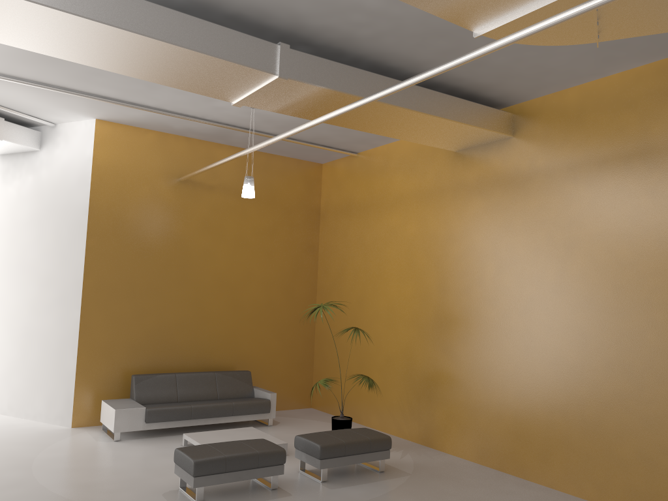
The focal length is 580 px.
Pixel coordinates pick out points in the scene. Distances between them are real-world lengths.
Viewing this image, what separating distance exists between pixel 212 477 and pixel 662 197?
5.14m

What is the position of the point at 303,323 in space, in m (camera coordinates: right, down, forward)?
(-0.56, 1.31, 10.46)

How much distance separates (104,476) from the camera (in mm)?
6152

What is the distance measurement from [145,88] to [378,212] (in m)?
3.99

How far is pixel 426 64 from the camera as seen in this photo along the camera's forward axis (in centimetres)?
613

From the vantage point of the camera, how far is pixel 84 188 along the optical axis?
28.1ft

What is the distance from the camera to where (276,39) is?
5.69 meters

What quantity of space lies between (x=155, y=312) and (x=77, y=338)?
1.16 meters

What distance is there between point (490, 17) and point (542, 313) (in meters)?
3.63

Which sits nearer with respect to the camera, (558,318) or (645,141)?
(645,141)

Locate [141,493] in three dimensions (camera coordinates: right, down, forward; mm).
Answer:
(-1894, 2387, 5684)

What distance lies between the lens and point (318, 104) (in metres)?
6.14

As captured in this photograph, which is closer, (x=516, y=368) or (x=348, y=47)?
(x=348, y=47)

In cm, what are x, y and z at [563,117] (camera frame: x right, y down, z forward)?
(264, -153, 665)

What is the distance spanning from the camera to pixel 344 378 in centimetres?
973

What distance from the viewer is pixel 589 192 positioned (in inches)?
248

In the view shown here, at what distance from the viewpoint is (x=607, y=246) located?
6.08 meters

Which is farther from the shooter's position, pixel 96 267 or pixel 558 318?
pixel 96 267

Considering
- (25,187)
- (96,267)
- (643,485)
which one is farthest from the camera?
(25,187)

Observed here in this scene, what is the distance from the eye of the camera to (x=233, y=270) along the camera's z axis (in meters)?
9.74

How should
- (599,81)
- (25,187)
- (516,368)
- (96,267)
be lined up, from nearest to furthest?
(599,81) < (516,368) < (96,267) < (25,187)

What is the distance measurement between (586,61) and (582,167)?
3.73 ft

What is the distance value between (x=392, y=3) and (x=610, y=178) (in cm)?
302
